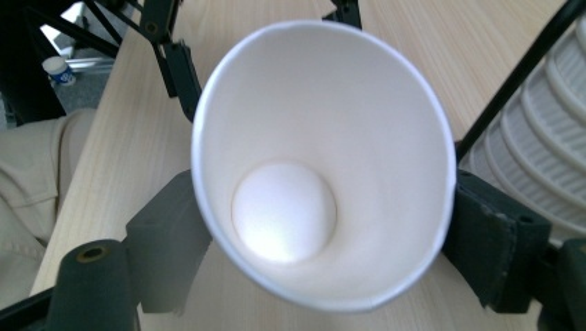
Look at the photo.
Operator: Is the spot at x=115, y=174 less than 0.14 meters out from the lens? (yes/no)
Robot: No
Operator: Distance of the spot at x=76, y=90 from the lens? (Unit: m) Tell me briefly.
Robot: The depth is 1.051 meters.
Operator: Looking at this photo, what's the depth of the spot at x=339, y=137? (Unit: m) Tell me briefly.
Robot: Roughly 0.117 meters from the viewpoint.
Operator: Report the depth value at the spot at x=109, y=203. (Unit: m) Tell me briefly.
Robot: Looks like 0.198 meters.
